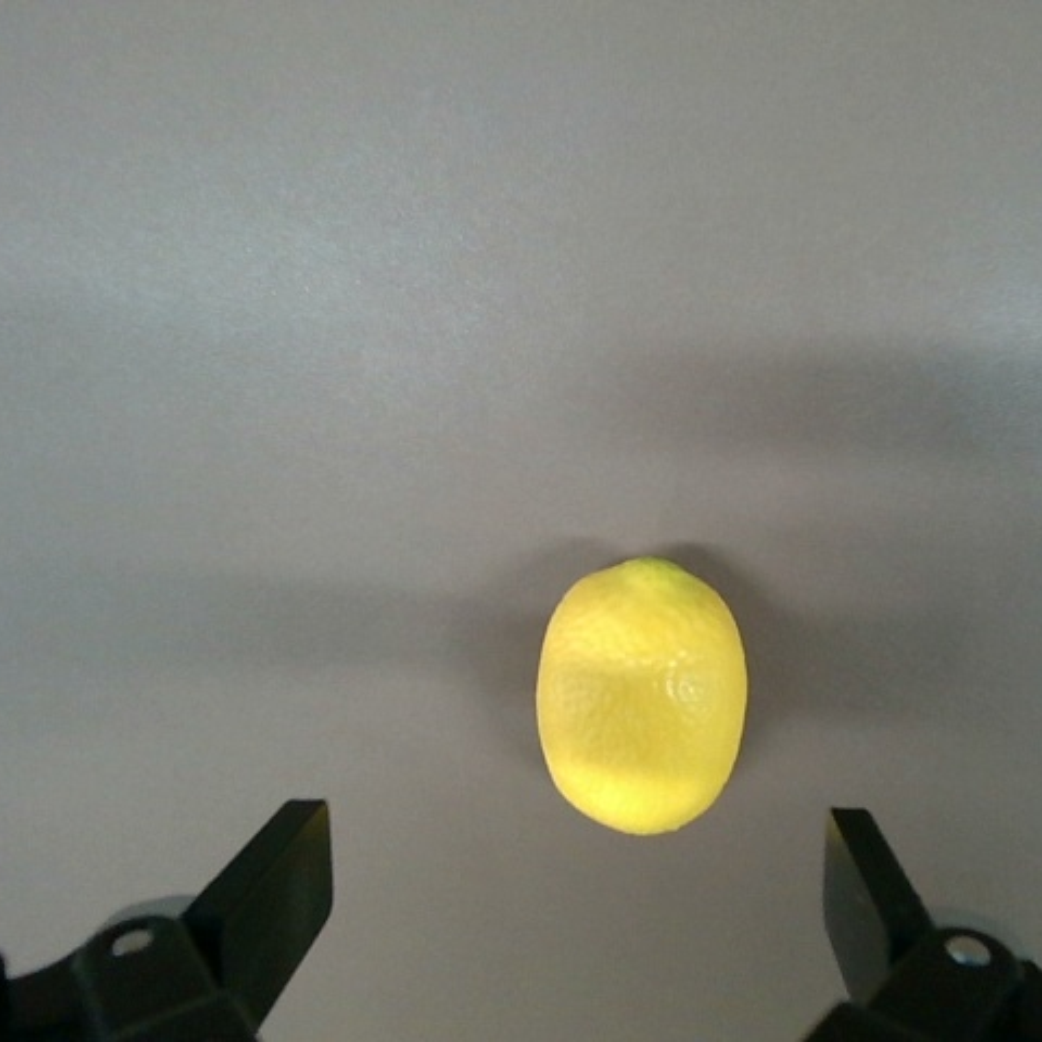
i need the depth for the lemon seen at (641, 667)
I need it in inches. The image puts the lemon seen at (641, 667) at a depth of 8.9 inches.
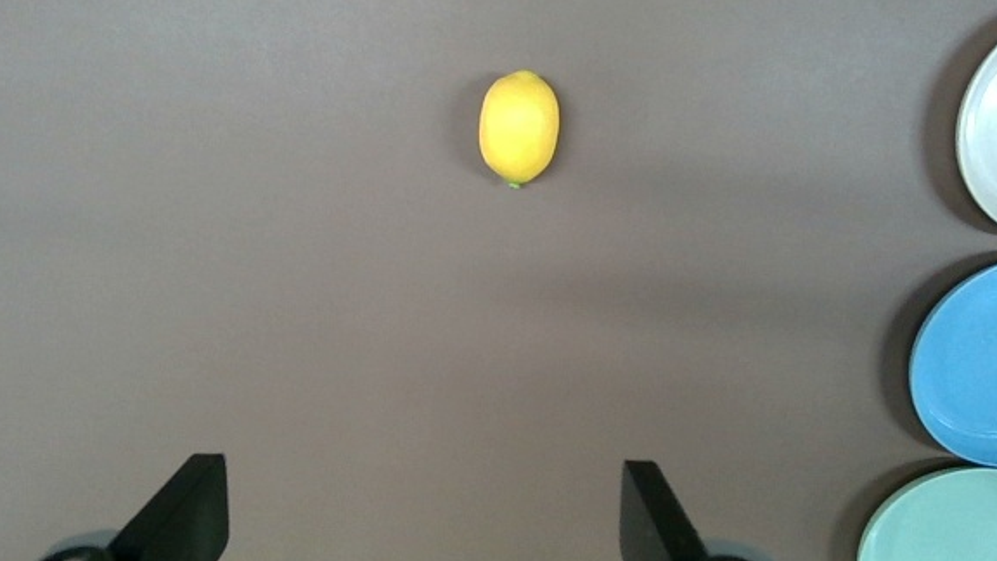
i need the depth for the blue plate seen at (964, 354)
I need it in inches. The image puts the blue plate seen at (964, 354) at a depth of 23.3 inches.
